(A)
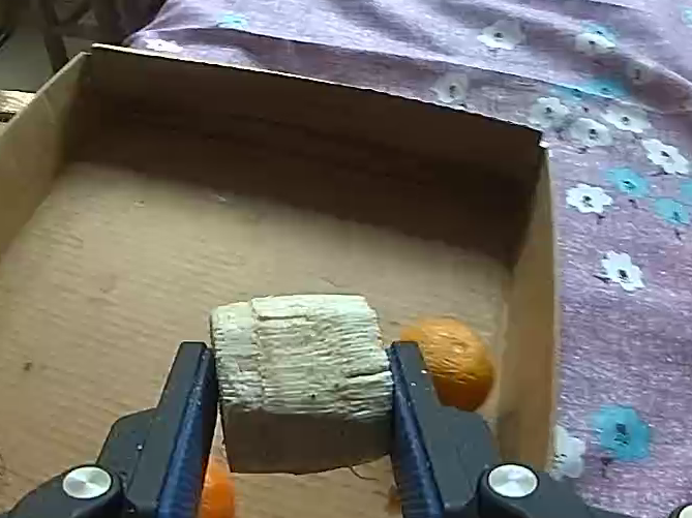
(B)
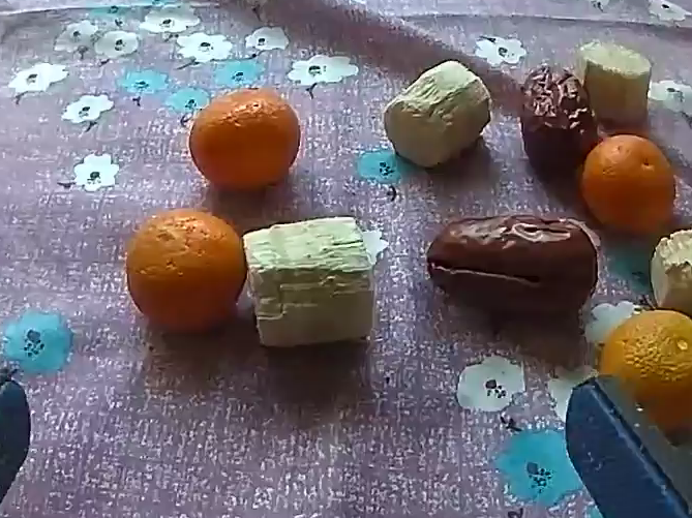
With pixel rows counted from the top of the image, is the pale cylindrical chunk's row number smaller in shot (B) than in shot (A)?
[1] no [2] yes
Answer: 2
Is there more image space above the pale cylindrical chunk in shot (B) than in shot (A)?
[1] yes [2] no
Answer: 2
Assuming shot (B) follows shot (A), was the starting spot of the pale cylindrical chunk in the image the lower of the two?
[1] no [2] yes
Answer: 2
